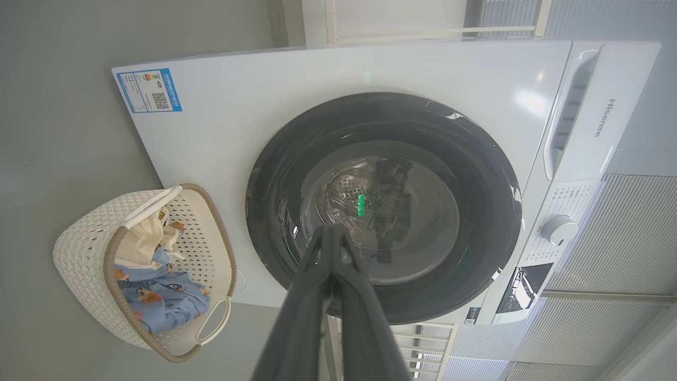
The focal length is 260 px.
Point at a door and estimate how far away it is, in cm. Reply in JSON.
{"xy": [386, 121], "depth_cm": 36.5}
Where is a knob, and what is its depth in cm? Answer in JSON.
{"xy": [559, 230], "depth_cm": 42.3}
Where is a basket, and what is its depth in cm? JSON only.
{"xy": [84, 243], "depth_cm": 34.0}
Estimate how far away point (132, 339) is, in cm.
40.1
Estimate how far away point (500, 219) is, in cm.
40.6
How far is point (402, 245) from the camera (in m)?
0.534
